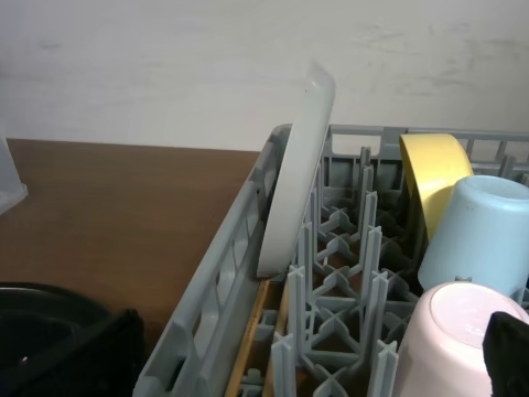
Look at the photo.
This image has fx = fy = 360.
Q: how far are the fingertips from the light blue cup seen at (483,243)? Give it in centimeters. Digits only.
18.2

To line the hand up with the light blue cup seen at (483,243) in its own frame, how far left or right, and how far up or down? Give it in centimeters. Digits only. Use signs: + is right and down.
[11.3, 5.5]

